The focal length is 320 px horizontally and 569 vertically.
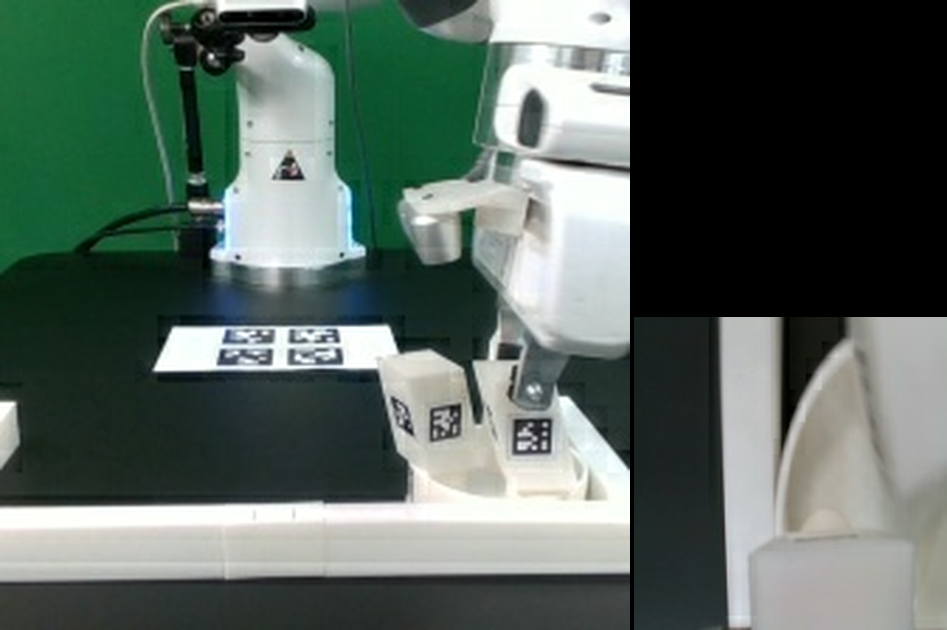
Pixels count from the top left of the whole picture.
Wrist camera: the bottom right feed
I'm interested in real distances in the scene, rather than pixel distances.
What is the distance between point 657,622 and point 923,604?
137mm

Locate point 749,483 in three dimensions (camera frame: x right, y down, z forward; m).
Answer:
(-0.017, 0.002, 0.133)

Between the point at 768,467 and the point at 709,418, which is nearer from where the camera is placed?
the point at 768,467

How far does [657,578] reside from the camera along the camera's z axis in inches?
6.86

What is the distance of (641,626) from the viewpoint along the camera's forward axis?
178 millimetres

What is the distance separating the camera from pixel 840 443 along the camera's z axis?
0.151 metres

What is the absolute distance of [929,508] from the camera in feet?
0.491

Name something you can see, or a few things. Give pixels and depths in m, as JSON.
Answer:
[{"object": "held leg block", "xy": [831, 604], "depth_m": 0.069}, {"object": "white rail", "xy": [752, 402], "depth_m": 0.129}, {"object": "curved seat disc", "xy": [839, 447], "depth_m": 0.151}]

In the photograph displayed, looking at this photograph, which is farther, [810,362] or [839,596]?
[810,362]

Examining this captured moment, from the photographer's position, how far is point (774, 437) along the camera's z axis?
132 millimetres

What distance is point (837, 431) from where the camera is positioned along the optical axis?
5.91 inches

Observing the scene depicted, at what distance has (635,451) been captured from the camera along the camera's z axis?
16.7cm

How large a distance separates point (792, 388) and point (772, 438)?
0.030 meters

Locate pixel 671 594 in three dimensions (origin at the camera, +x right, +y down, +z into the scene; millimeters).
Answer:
(-64, 37, 175)

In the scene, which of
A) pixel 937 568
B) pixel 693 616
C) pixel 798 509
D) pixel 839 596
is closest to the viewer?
pixel 839 596

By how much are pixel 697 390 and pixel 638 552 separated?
5.9 cm

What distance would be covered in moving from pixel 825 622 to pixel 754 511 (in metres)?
0.070

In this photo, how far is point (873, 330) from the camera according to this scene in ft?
0.213
